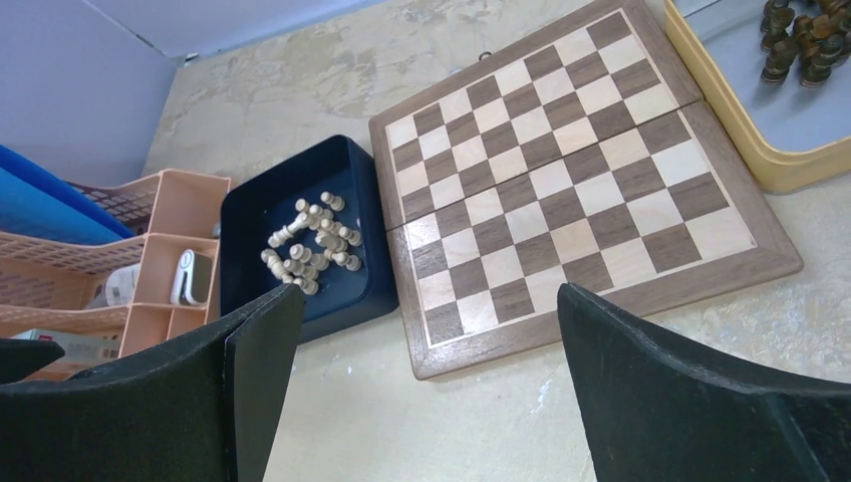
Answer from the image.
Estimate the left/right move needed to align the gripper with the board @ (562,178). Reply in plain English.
0.109 m to the right, approximately.
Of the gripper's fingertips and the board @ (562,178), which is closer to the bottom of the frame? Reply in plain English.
The gripper's fingertips are nearer the bottom of the frame than the board @ (562,178).
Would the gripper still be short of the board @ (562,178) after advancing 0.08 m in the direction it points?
Yes
